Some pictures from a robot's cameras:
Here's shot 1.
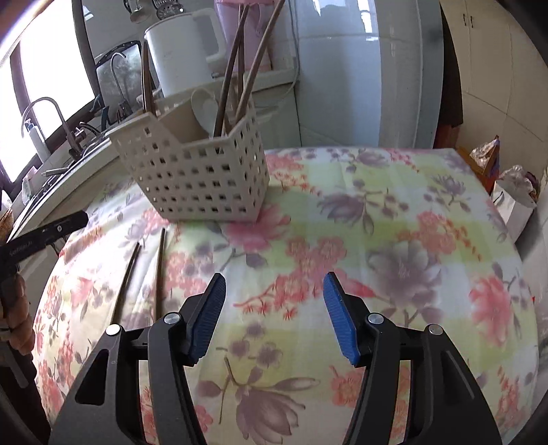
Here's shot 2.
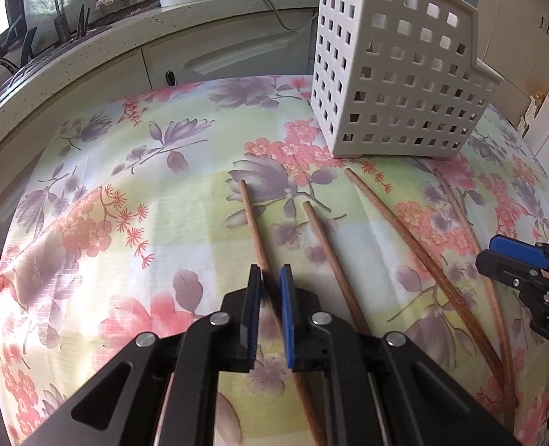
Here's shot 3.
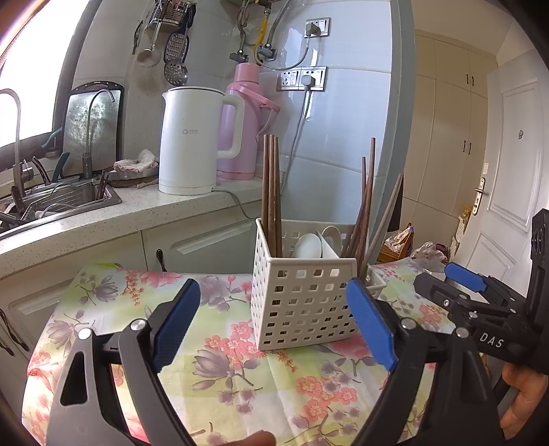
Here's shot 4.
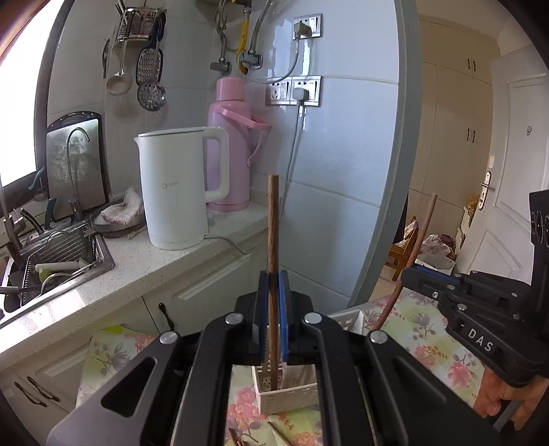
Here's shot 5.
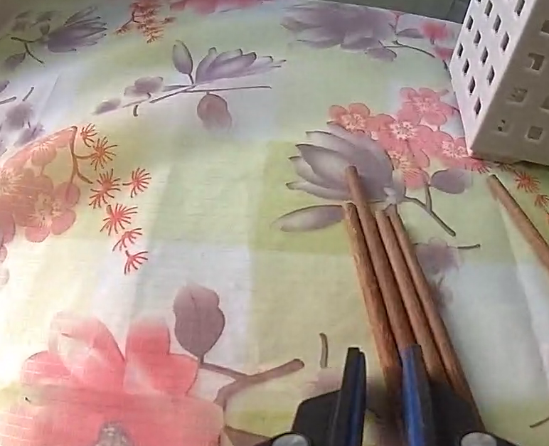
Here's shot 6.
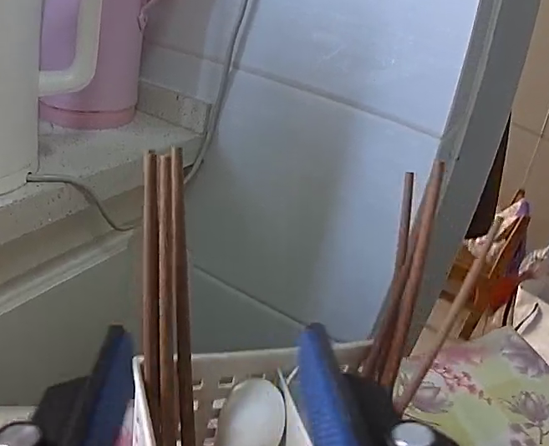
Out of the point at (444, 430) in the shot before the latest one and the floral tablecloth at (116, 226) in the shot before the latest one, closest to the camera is the point at (444, 430) in the shot before the latest one.
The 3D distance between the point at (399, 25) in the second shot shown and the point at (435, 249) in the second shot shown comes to 14.6 centimetres.
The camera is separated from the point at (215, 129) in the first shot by 19.4 centimetres.
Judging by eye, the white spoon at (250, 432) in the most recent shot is 24.2 centimetres from the camera.
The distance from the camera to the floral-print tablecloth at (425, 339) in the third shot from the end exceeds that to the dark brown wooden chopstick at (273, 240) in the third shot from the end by 20.9 centimetres.
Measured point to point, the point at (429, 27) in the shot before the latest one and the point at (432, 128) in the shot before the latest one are 11.6 centimetres apart.
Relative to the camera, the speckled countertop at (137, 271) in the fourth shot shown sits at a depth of 34.7 centimetres.
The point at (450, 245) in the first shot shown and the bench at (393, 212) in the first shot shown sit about 7.8 centimetres from each other.
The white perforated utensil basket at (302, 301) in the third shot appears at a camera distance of 19.9 centimetres.
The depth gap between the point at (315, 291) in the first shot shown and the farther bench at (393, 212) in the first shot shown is 3.9 centimetres.
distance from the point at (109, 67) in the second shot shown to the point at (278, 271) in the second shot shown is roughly 35.2 centimetres
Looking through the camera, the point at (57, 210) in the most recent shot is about 47.6 centimetres away.
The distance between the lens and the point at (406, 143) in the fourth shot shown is 52.5 centimetres.
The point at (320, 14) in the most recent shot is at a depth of 54.4 centimetres.
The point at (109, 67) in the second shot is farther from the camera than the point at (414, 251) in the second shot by 8.5 centimetres.
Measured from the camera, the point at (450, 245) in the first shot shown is 16.8 centimetres away.
